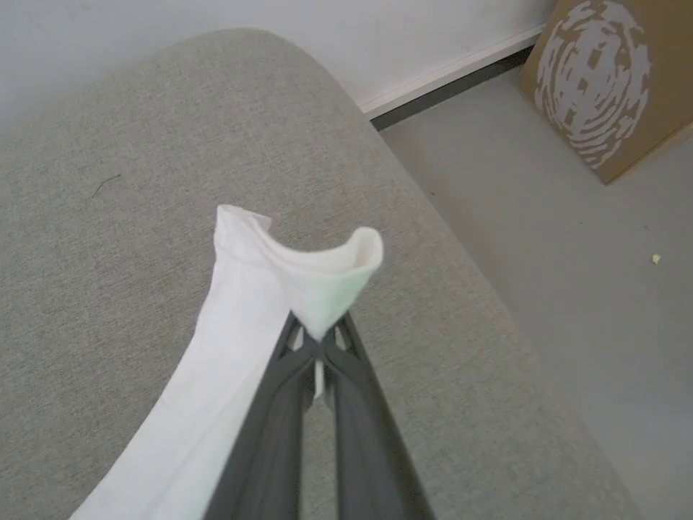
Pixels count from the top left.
distance camera to the grey floor at column 582, row 288 = 20.2 inches
depth of the brown cardboard box at column 640, row 79 = 18.0 inches
the surface at column 639, row 237 depth estimate = 21.2 inches
deeper of the surface at column 456, row 179 and the surface at column 156, row 296 = the surface at column 456, row 179
the surface at column 534, row 274 vs the surface at column 154, row 131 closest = the surface at column 154, row 131
depth to the surface at column 639, row 440 = 17.7 inches
